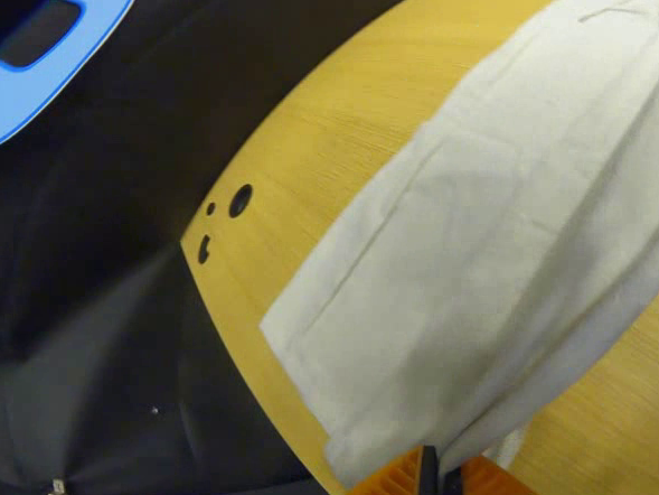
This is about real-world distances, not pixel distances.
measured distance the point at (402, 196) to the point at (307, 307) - 13.3 centimetres
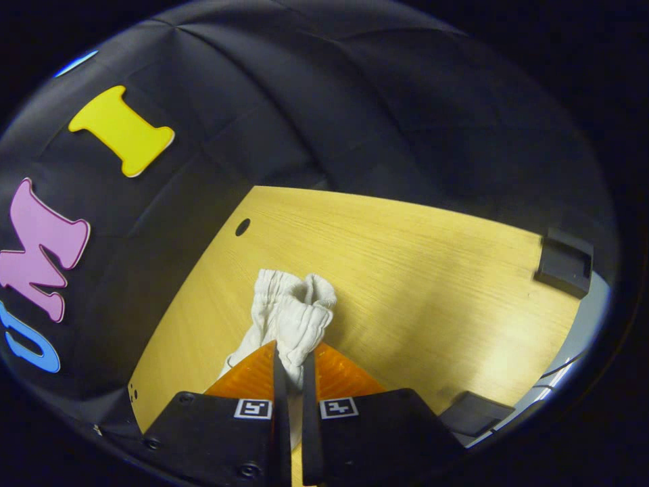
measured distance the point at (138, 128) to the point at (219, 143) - 22.1 centimetres
